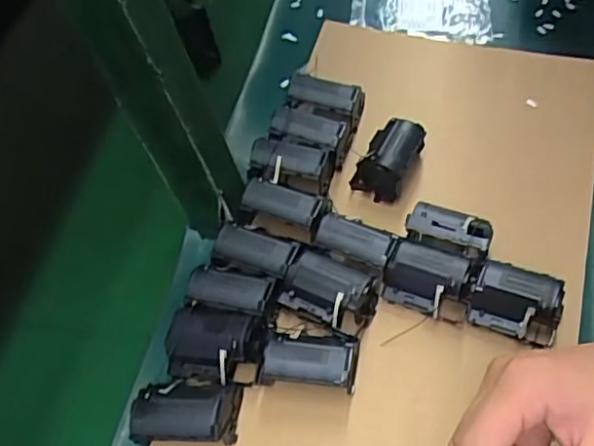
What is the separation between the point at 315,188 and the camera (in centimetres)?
54.4

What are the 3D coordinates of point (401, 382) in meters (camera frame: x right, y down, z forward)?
(0.082, 0.126, 0.453)

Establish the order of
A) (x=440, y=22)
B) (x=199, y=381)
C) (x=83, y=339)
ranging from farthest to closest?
(x=440, y=22)
(x=83, y=339)
(x=199, y=381)

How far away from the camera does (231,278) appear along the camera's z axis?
0.480 meters

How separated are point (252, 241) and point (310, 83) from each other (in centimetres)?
17.9

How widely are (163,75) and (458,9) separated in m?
0.400

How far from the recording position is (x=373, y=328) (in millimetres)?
482

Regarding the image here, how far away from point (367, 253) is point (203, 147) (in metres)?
0.145

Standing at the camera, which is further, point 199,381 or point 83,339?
point 83,339

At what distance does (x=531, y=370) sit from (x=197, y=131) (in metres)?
0.305

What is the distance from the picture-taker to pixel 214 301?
47.4cm

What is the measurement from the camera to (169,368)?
1.548ft

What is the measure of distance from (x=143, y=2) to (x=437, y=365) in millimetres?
313

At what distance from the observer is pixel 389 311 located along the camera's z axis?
48.6cm

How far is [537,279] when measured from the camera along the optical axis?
433mm

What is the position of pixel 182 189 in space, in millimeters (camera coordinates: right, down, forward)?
(-85, -22, 510)

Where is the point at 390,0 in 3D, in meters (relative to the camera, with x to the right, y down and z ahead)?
(0.112, -0.243, 0.713)

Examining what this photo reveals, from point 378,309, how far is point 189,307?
147mm

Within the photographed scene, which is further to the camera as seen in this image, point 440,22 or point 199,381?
point 440,22

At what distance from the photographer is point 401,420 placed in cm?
43.8

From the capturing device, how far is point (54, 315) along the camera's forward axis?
21.33 inches

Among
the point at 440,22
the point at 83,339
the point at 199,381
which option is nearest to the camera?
the point at 199,381
